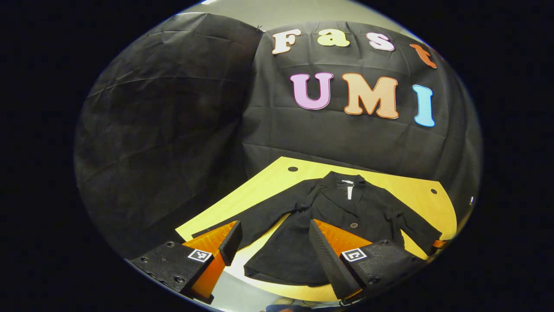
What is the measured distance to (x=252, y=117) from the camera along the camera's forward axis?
103.6 cm

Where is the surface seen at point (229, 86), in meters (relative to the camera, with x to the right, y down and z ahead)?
(-0.326, -0.553, 0.791)

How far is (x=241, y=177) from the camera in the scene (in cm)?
115.2

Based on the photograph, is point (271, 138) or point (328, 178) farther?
point (271, 138)

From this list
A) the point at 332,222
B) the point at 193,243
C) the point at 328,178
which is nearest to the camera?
the point at 193,243

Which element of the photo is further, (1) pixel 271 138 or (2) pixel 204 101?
(1) pixel 271 138

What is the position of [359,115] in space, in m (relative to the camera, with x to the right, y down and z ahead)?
(0.478, -0.280, 0.660)

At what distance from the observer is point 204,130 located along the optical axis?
72.3 centimetres

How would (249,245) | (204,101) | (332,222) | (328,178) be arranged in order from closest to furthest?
(249,245), (332,222), (328,178), (204,101)

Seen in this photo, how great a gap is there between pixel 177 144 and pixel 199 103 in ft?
0.940

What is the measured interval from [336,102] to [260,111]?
576mm

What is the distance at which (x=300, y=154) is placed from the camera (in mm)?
969

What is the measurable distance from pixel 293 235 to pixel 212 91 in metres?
0.889

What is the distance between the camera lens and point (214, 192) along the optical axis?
2.852 feet

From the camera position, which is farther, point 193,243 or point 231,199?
point 231,199

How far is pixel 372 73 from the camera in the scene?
50.0 centimetres

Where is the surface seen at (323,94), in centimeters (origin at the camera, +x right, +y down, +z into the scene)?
(29.3, -45.1, 74.4)

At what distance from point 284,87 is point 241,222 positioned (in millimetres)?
973

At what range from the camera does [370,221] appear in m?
0.280

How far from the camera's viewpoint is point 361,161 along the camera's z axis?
2.395 ft

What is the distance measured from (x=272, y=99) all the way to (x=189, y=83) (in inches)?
24.63

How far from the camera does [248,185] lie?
533 mm

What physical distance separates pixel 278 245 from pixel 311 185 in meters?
0.294
